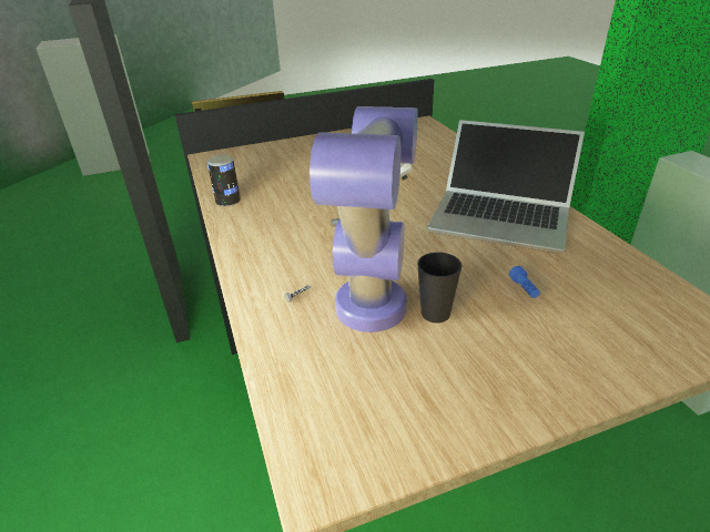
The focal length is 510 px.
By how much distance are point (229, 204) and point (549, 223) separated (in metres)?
0.803

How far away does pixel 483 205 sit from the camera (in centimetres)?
126.8

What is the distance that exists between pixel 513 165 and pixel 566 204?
16.3 centimetres

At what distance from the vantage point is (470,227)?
46.61 inches

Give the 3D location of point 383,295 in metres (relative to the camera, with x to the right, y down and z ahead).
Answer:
(0.051, 0.053, 0.909)

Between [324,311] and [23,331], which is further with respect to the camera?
[23,331]

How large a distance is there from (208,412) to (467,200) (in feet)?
4.159

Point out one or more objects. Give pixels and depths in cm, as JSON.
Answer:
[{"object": "laptop", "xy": [509, 185], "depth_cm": 129.3}, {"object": "can", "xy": [224, 180], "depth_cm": 128.8}, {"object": "cup", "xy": [437, 287], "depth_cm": 87.5}, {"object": "bolt", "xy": [524, 280], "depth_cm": 99.0}]

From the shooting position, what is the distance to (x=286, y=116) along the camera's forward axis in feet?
5.541

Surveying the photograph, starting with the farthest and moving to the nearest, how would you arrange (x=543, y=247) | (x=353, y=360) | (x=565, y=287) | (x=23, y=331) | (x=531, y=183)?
(x=23, y=331) > (x=531, y=183) > (x=543, y=247) > (x=565, y=287) > (x=353, y=360)

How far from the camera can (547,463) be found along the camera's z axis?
168.6cm

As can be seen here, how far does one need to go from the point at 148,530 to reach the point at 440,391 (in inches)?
48.54

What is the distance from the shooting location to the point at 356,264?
2.790ft

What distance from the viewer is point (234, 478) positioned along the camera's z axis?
5.511 feet

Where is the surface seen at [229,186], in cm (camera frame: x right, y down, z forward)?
(-32.5, -20.4, 130.3)

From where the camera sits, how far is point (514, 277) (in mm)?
1012

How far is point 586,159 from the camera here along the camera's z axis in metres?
1.687

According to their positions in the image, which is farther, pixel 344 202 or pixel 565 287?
pixel 565 287
